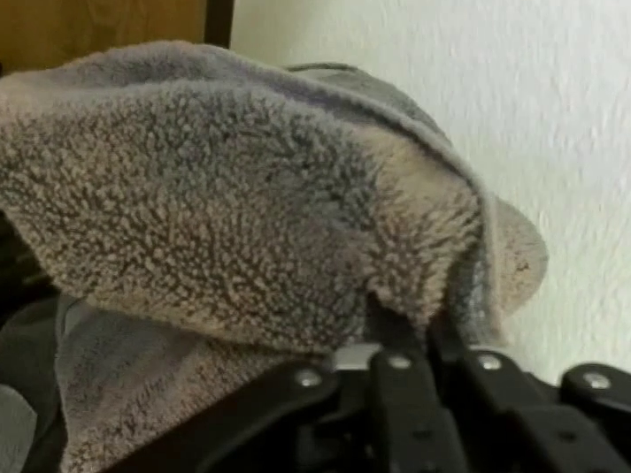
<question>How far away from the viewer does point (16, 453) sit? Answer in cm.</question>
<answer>About 57.6 centimeters</answer>
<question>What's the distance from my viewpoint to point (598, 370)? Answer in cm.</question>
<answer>About 12.5 centimeters</answer>
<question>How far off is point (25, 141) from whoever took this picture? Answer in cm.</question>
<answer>About 16.9 centimeters</answer>
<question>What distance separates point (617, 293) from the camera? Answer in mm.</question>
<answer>About 428 millimeters</answer>
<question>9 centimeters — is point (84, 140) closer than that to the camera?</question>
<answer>No</answer>
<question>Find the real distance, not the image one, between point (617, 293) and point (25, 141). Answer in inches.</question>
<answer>About 15.0 inches</answer>
